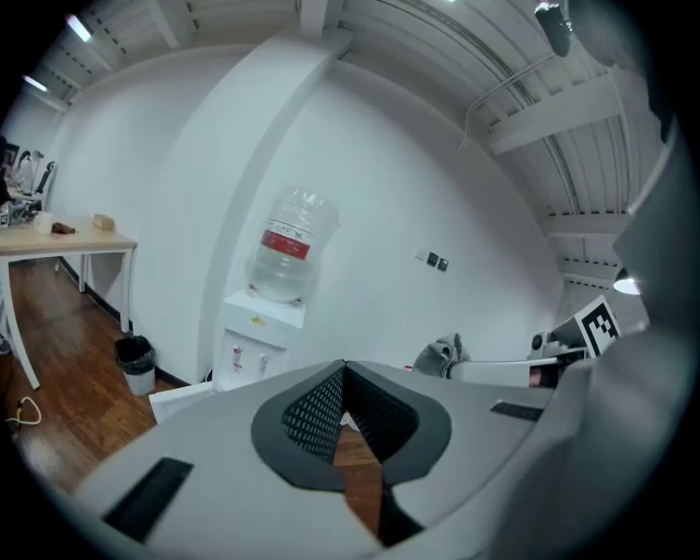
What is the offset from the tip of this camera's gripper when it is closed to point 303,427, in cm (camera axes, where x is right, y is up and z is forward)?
(-2.9, -1.7, -5.0)

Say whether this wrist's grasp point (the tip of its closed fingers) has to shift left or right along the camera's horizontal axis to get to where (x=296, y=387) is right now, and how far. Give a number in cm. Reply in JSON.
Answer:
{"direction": "left", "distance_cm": 3.3}

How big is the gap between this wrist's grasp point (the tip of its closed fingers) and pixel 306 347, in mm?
1069

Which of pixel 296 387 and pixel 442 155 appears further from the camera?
pixel 442 155

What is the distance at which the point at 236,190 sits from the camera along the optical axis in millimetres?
629

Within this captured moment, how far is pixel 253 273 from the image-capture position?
0.578 meters

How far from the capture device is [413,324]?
123.4 centimetres

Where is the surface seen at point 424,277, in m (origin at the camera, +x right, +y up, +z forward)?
(0.593, 0.003, 1.215)

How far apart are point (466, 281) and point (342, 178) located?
1367 mm

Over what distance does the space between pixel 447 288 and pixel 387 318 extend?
61.2 centimetres

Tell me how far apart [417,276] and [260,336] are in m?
1.090

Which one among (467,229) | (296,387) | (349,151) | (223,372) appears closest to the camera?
(296,387)

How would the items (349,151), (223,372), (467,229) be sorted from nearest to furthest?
(223,372)
(349,151)
(467,229)

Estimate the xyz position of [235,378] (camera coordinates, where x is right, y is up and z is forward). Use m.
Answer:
(-0.482, -0.434, 0.557)

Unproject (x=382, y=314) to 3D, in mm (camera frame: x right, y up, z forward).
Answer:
(241, -266, 1156)

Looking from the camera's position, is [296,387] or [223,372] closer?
[296,387]

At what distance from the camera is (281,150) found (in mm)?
846

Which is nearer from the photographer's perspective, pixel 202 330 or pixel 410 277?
pixel 202 330

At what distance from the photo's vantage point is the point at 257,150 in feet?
2.075

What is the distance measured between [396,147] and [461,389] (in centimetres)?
146.5

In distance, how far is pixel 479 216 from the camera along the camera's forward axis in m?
1.317

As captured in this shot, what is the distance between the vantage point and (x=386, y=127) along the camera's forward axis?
994 millimetres

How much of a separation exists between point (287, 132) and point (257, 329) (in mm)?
1175

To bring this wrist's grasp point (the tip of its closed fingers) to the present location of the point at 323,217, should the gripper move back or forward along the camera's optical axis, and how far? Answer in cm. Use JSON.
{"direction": "forward", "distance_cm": 47.8}

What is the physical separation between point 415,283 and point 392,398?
1.235 meters

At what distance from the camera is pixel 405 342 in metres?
1.234

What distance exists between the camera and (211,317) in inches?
30.22
